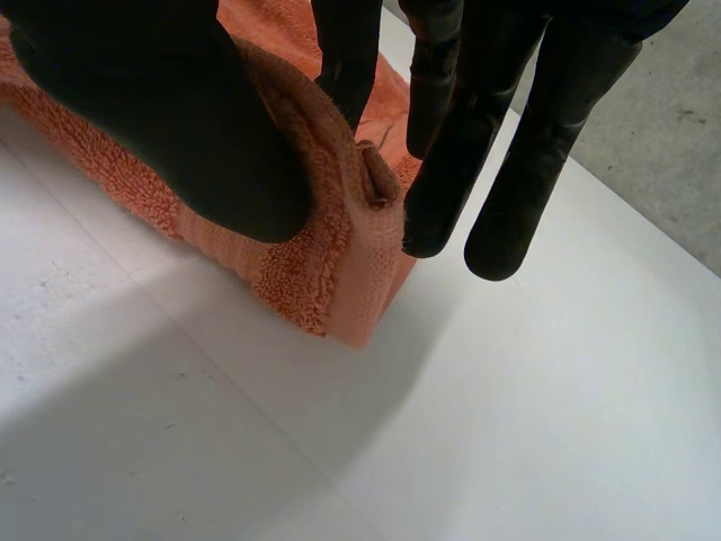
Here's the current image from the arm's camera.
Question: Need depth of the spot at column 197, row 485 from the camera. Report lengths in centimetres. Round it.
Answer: 12

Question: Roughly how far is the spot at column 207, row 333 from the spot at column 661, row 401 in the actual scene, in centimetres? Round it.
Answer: 26

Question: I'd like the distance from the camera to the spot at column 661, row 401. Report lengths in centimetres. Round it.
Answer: 26

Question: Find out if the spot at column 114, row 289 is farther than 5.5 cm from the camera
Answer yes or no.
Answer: yes

